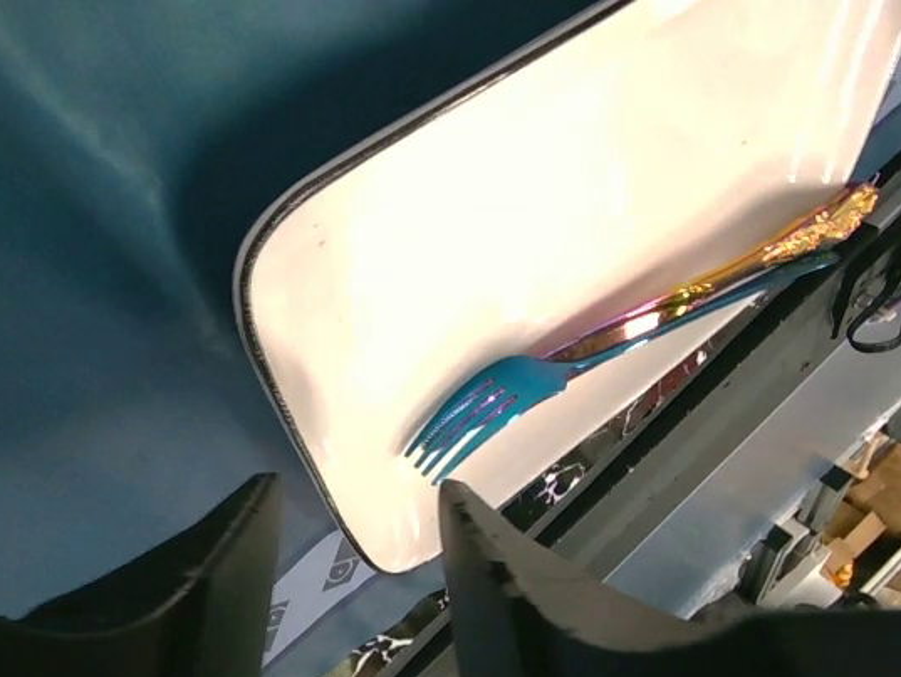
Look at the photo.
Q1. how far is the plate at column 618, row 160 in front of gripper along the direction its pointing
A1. around 10.7 centimeters

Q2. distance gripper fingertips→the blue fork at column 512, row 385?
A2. around 8.9 centimeters

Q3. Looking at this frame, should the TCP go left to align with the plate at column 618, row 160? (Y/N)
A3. N

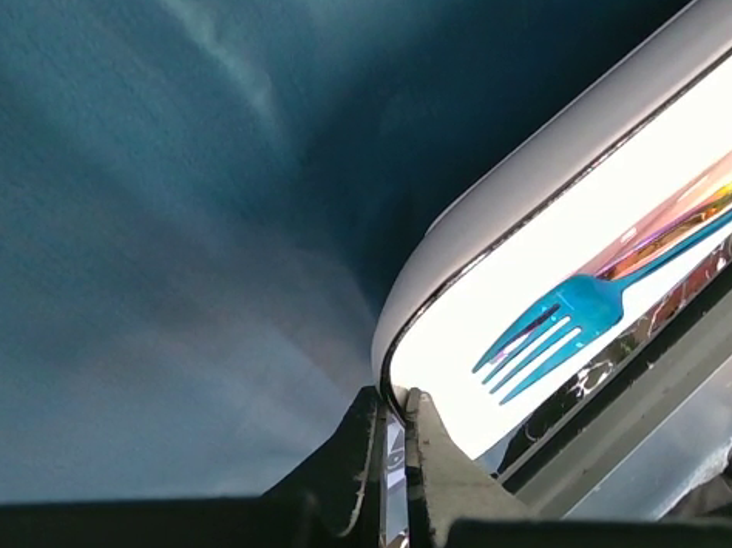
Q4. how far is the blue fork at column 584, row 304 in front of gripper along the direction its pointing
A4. around 5.7 centimeters

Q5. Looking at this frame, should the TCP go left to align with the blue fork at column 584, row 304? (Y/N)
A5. N

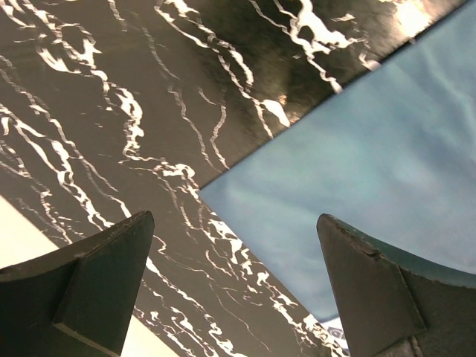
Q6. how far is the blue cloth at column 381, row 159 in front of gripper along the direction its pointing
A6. around 6.7 centimeters

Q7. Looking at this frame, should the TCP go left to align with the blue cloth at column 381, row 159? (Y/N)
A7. N

